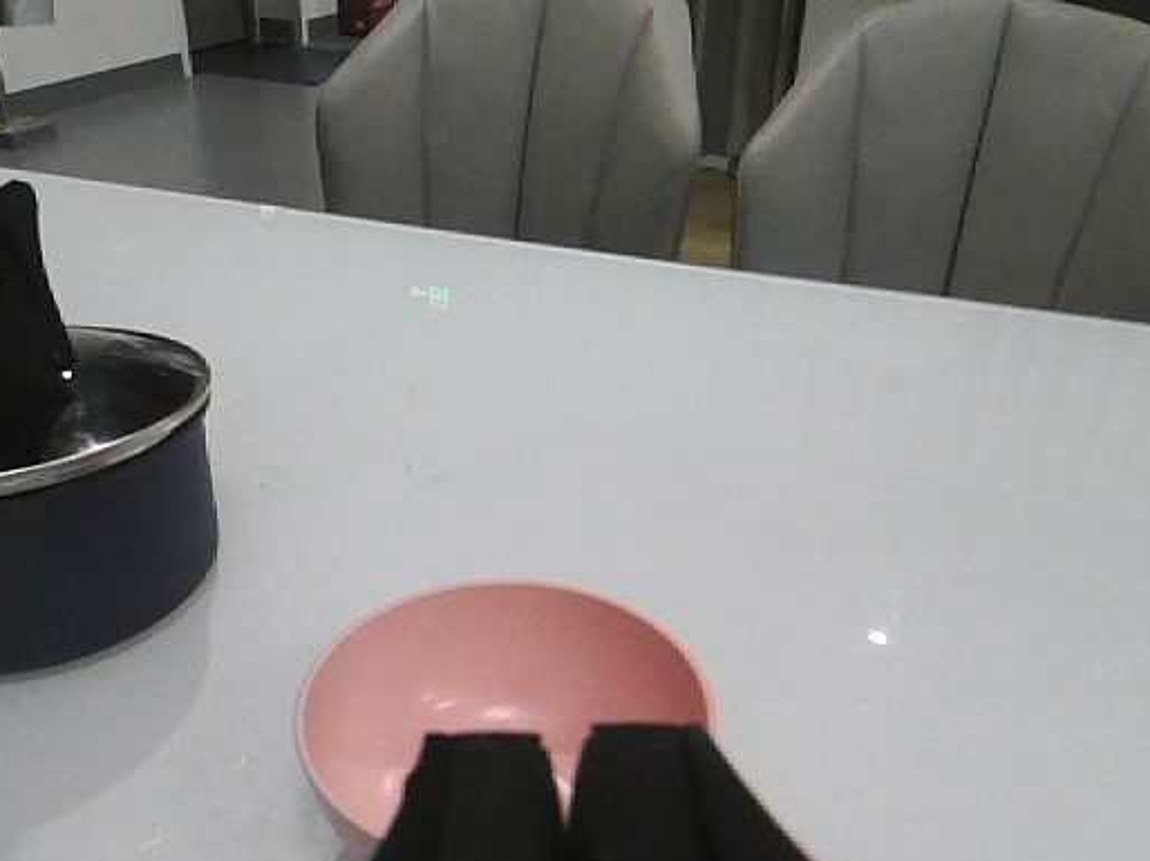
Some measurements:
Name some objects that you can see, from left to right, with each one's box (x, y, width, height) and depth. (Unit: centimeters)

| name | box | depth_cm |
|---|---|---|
| pink bowl | [298, 581, 416, 267] | 41.6 |
| gray upholstered chair | [318, 0, 382, 257] | 135.5 |

